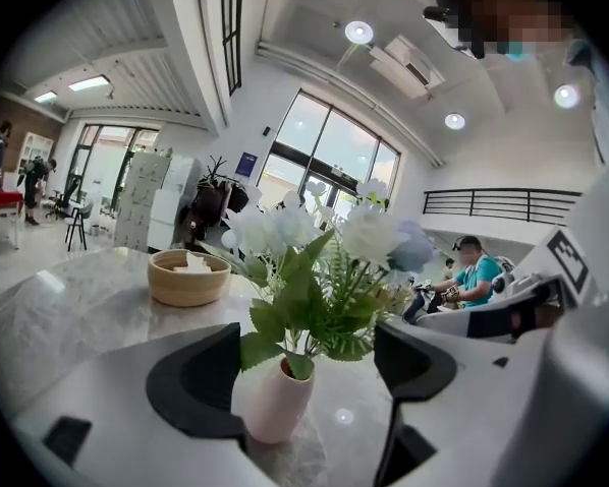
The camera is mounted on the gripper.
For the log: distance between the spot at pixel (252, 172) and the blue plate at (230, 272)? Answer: There isn't a blue plate in this view.
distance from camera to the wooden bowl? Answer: The depth of the wooden bowl is 0.28 metres.
